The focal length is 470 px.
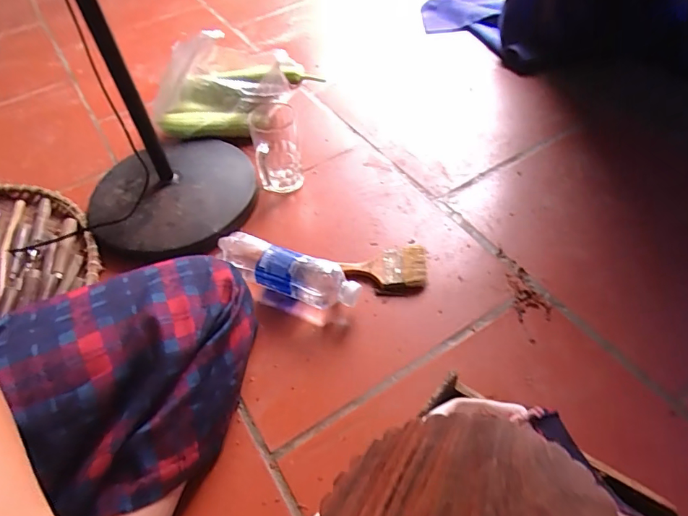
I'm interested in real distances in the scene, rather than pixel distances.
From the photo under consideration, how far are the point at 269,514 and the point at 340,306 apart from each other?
0.26 m

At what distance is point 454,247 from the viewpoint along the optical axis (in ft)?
2.28

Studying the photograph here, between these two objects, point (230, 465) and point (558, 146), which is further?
point (558, 146)

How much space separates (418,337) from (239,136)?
50.3 centimetres

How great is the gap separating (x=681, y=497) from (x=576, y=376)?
0.14 metres

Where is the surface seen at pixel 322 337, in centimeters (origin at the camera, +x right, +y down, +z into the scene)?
(-2.8, 10.4, 61.5)

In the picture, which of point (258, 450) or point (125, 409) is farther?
point (258, 450)

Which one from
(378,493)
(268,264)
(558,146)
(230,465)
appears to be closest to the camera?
(378,493)

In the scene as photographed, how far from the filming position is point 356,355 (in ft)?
1.96

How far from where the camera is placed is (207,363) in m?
0.49

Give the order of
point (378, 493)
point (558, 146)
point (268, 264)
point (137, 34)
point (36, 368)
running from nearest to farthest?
point (378, 493), point (36, 368), point (268, 264), point (558, 146), point (137, 34)

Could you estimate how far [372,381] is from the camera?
0.57 meters

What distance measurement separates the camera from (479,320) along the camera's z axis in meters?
0.61

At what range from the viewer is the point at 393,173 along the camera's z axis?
819mm

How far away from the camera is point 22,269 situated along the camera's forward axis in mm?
713

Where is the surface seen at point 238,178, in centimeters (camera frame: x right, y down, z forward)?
(-18.7, -14.0, 82.7)

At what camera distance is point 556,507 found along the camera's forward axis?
238mm

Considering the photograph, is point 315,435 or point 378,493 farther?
point 315,435

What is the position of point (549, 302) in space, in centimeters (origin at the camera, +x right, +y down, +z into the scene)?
(27.2, 5.9, 62.1)

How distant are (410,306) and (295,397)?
0.19m

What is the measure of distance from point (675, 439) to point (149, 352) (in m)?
0.55

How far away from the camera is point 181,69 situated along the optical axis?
2.546ft

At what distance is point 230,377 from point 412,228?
362 millimetres
